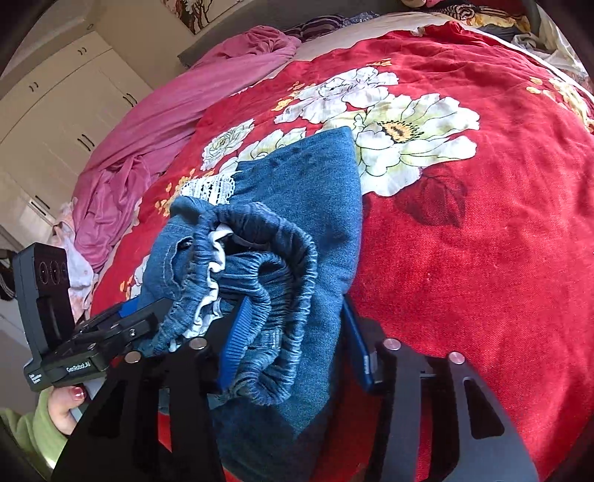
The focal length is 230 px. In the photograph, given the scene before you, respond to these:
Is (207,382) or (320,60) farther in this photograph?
(320,60)

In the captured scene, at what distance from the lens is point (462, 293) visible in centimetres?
7.8

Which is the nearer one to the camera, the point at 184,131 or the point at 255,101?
the point at 255,101

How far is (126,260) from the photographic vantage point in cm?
32.6

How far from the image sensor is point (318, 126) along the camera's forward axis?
21.5 centimetres

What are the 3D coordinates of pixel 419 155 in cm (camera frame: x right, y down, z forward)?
(8.4, -6.0, 12.8)

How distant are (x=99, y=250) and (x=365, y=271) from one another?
2.508 feet

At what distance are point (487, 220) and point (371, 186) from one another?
73 mm

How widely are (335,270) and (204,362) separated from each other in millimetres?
72

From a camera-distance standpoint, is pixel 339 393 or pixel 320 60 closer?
pixel 339 393

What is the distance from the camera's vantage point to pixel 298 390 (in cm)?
9.0

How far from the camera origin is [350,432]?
71mm

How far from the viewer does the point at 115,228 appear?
54.1cm

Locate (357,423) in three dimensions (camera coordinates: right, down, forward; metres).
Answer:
(0.027, 0.077, 0.072)

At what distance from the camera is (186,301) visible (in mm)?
105

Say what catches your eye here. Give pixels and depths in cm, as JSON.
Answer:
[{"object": "pink sheet", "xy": [167, 122], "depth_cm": 58.2}]

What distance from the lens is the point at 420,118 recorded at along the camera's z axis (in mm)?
155

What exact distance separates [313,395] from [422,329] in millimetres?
56
